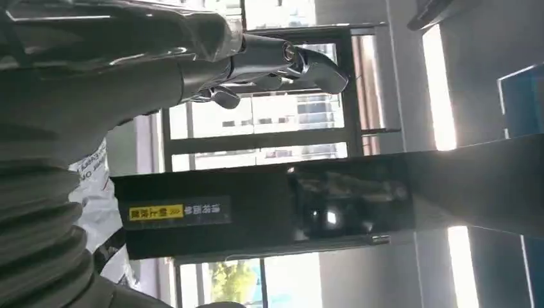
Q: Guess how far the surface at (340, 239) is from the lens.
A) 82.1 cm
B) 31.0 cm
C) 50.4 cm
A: C) 50.4 cm
